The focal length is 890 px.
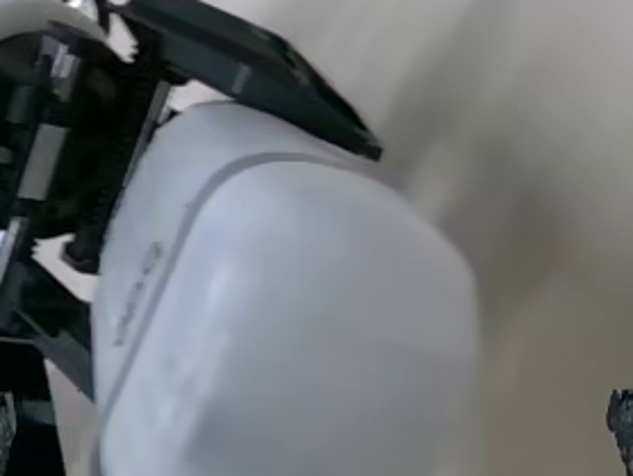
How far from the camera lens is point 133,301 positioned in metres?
0.148

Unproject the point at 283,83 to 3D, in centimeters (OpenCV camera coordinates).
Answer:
(-0.7, -3.2, 19.1)

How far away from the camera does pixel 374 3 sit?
32.7cm

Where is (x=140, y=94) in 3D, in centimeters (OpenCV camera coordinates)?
(-4.3, -3.4, 21.7)

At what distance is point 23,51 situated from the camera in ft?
0.723

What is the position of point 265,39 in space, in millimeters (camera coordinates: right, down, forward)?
(-12, -42, 200)

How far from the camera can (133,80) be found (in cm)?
21.7

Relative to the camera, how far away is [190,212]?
0.456ft

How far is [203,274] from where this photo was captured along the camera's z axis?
0.127 metres

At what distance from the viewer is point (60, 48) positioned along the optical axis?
7.70 inches

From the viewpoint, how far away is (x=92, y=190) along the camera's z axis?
223mm

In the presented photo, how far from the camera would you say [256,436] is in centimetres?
12.2
